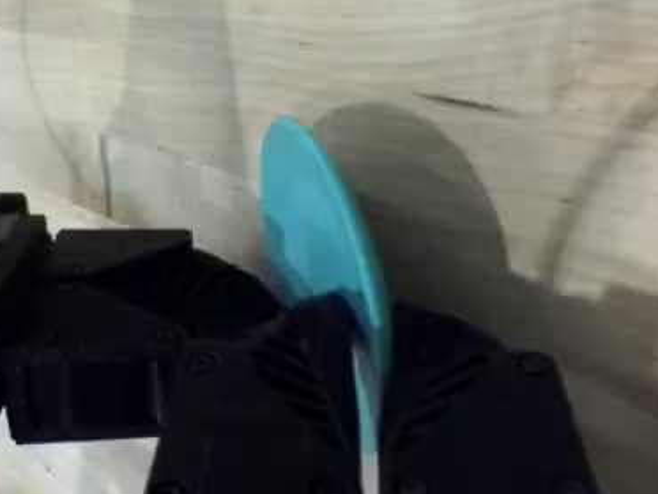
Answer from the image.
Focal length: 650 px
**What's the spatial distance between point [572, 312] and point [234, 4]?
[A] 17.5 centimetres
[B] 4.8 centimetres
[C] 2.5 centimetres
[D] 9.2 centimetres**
[A]

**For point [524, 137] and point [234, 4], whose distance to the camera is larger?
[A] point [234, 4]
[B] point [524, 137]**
[A]

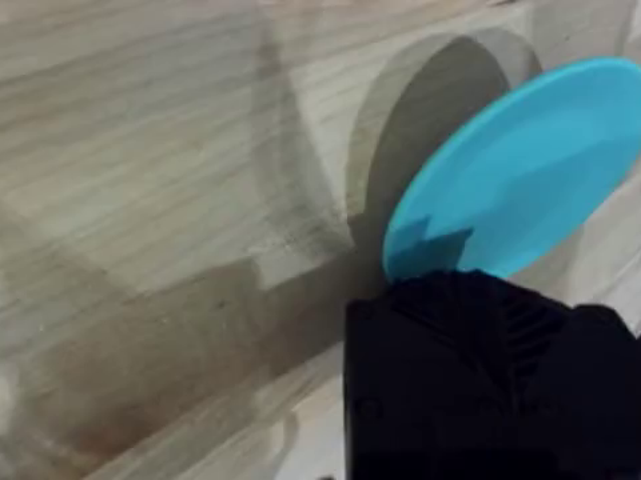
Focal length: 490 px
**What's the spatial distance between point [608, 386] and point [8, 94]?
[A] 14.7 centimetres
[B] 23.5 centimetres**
[A]

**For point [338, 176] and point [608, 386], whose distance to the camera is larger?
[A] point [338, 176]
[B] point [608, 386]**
[A]

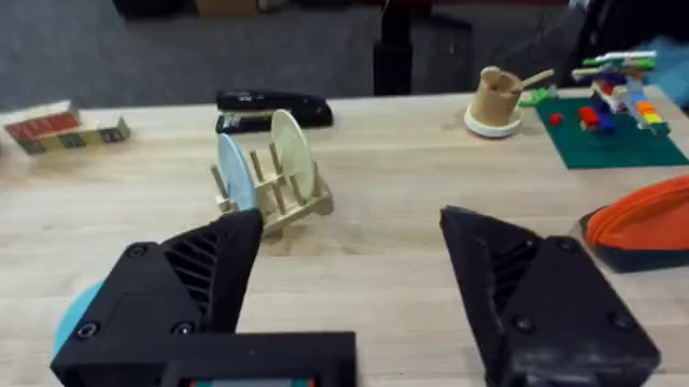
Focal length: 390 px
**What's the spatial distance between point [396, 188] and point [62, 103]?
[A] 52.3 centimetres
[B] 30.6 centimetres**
[A]

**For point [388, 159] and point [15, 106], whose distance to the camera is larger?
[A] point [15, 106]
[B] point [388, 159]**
[A]

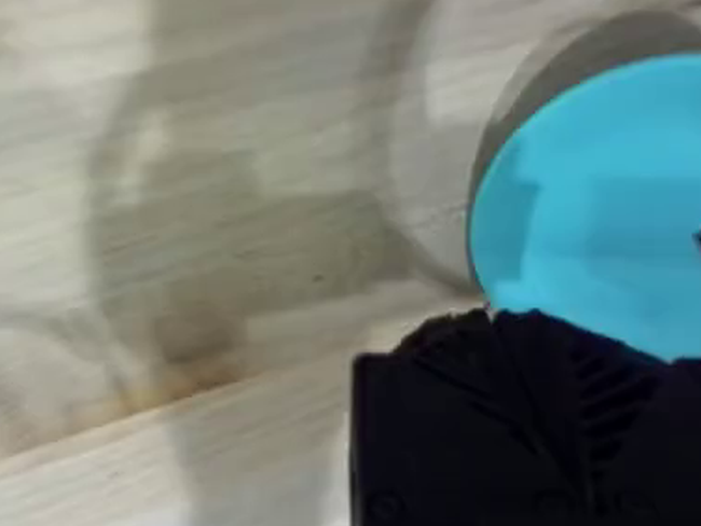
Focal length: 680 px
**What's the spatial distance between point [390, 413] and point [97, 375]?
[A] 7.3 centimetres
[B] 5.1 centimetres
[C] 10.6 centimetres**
[C]

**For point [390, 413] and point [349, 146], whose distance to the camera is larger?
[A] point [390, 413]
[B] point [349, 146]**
[B]

